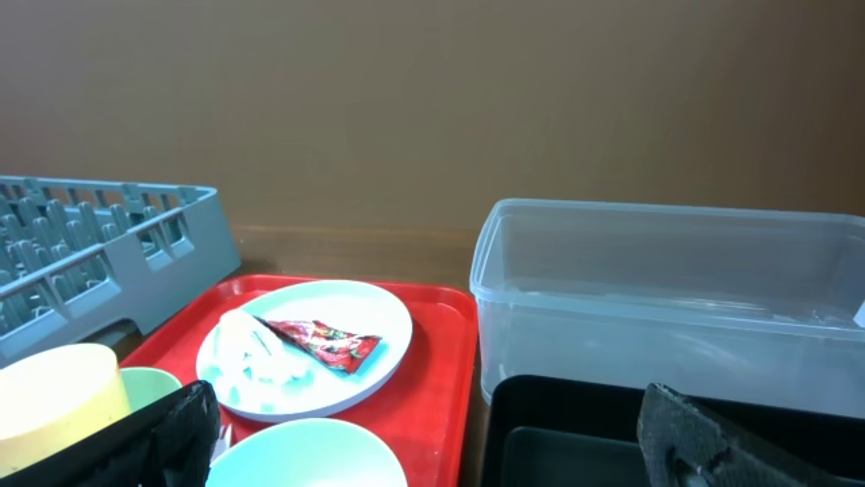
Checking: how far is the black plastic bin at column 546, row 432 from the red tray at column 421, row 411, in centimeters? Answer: approx. 9.2cm
